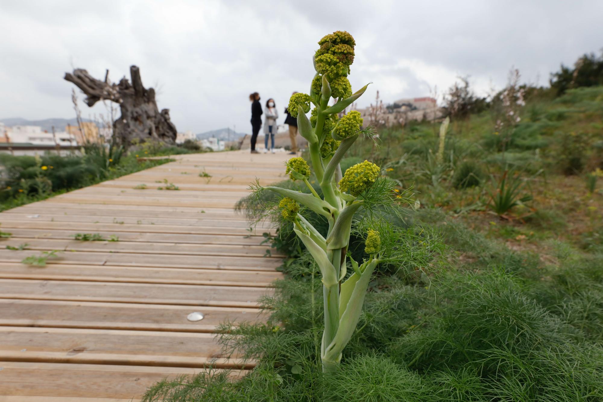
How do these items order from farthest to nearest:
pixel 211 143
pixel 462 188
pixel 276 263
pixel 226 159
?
pixel 211 143 > pixel 226 159 > pixel 462 188 > pixel 276 263

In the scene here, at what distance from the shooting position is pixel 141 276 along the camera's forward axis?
2.38 metres

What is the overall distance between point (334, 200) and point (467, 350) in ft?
2.20

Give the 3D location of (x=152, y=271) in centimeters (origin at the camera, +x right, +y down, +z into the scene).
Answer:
(-111, 52, 245)

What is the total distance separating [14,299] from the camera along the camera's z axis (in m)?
2.04

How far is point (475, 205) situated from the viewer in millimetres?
4133

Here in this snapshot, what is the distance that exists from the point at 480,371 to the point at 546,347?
208 millimetres

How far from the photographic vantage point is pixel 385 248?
1.02 meters

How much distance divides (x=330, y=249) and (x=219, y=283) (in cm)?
155

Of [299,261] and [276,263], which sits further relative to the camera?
[276,263]

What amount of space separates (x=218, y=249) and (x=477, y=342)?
7.30 ft

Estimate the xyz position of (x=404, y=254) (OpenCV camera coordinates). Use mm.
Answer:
(310, 160, 996)

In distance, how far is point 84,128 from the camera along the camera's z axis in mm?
9570

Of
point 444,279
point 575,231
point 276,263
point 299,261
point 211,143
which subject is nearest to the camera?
point 444,279

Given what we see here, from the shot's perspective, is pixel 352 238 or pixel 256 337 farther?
pixel 352 238

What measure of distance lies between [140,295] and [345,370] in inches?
63.6

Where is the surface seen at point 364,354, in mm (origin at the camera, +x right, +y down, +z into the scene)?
(232, 561, 1211)

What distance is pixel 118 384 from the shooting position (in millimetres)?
1429

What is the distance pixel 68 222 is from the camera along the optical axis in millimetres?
3383

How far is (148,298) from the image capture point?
211 cm

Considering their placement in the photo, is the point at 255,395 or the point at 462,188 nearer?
the point at 255,395

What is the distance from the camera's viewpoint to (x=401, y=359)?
113cm

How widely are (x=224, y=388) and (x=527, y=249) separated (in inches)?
116
